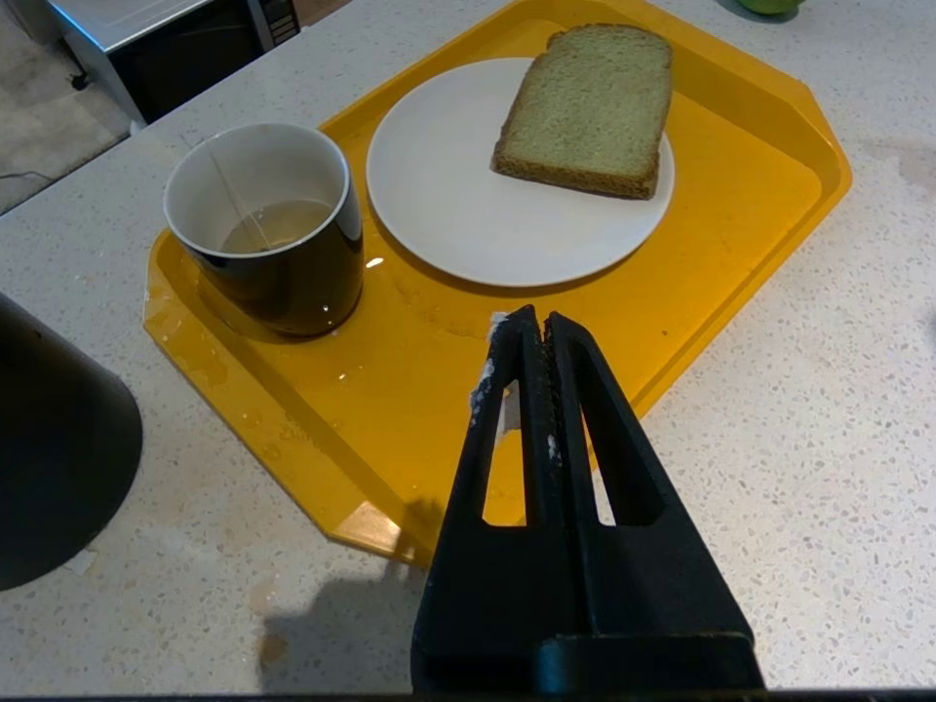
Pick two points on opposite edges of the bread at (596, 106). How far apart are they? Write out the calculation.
Actual size ~ 10.2 cm
Endpoints: (517, 92), (667, 119)
Size in the image = sqrt((667 - 517)**2 + (119 - 92)**2) = 152 px
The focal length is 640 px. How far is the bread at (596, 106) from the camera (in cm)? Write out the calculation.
Distance from the camera = focal length * actual size / size in the image = 640 * 10.2 / 152 = 42.9 cm
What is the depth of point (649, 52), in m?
0.438
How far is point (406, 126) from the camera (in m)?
0.439
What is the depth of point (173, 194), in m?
0.306
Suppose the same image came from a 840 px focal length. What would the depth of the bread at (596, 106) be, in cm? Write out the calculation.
Distance from the camera = focal length * actual size / size in the image = 840 * 10.2 / 152 = 56.4 cm
